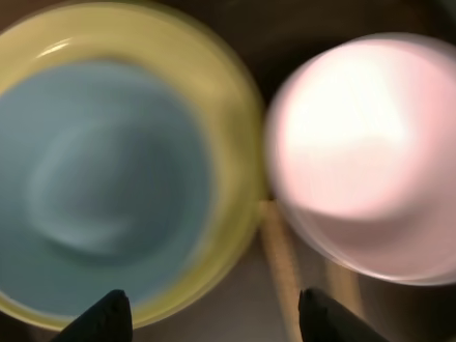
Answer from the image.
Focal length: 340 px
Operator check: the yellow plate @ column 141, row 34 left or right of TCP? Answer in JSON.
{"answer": "left"}
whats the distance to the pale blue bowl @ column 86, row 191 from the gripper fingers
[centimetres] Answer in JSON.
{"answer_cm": 13.1}
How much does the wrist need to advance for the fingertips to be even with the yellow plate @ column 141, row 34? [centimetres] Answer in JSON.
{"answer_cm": 14.6}
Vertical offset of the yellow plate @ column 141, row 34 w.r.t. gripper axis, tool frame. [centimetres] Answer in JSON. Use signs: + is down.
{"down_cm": -6.6}
